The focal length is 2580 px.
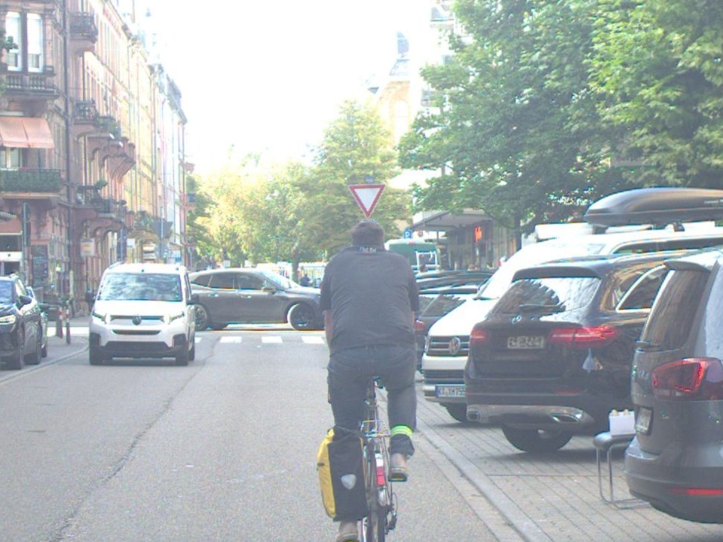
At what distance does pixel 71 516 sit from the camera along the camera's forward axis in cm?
1637

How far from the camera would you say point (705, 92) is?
44.5 m

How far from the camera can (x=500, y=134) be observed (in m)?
57.2

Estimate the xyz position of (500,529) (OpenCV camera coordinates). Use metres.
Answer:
(0.85, 1.58, 15.86)

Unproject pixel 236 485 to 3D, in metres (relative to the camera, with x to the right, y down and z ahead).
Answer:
(-0.92, 1.57, 18.99)

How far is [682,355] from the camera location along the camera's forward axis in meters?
13.3

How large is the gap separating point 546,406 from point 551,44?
35.6 meters

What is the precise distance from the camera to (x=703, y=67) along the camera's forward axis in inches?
1767

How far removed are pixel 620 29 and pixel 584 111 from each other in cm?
540

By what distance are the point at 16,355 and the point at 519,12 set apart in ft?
69.3

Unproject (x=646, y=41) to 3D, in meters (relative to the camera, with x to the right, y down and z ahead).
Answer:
(4.94, -3.96, 44.99)

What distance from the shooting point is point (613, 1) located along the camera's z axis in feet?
163

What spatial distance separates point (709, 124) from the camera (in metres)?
44.9

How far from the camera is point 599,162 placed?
62.6m

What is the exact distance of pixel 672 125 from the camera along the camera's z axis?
45818mm
